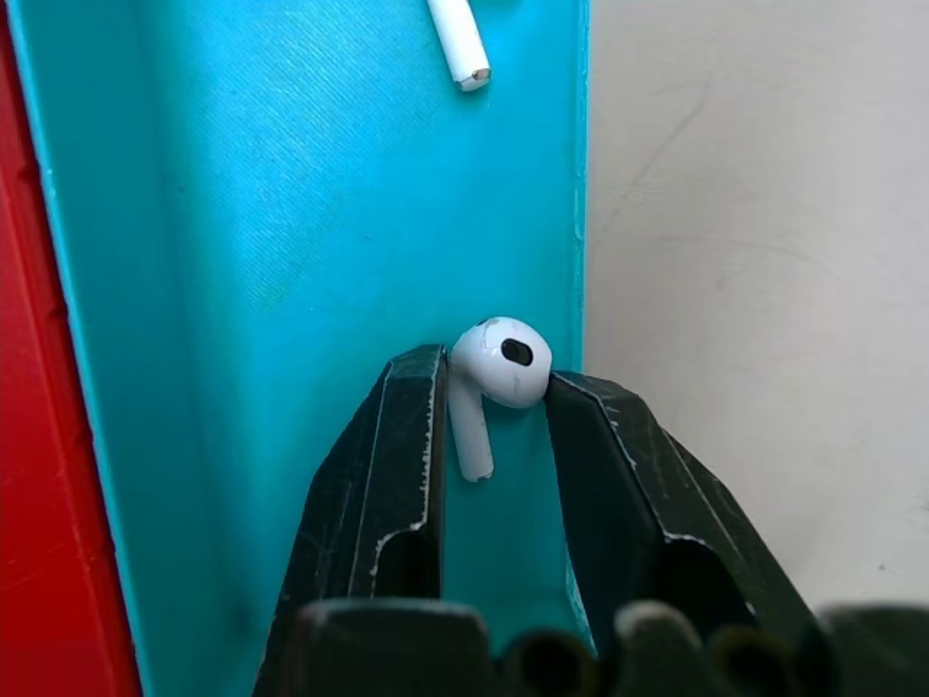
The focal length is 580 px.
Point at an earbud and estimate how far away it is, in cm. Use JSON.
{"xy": [497, 372], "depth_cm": 9.1}
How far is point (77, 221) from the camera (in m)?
0.070
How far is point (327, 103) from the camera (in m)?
0.096
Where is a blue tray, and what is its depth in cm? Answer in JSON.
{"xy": [262, 292], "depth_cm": 10.0}
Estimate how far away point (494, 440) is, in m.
0.110
